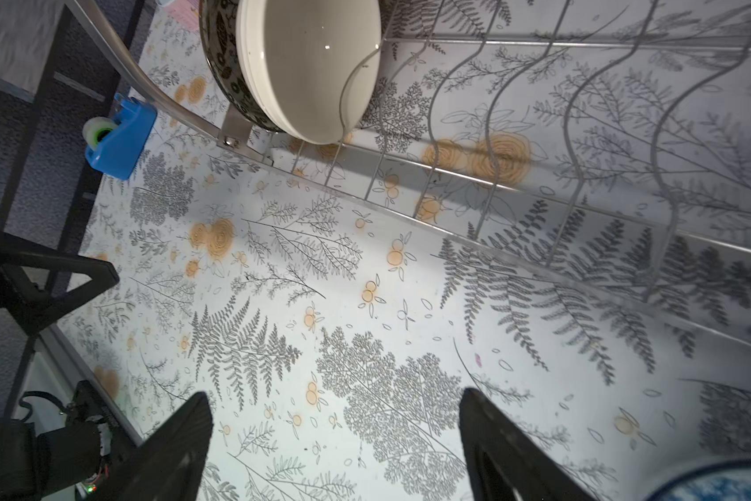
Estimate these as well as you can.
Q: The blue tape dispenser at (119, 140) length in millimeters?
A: 115 millimetres.
